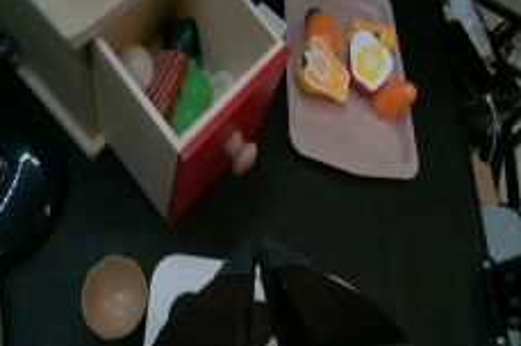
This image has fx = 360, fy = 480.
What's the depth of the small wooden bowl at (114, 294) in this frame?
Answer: It's about 25.1cm away.
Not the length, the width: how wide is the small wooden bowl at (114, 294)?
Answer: Best guess: 4.1cm.
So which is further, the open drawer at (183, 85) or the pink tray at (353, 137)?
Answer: That would be the pink tray.
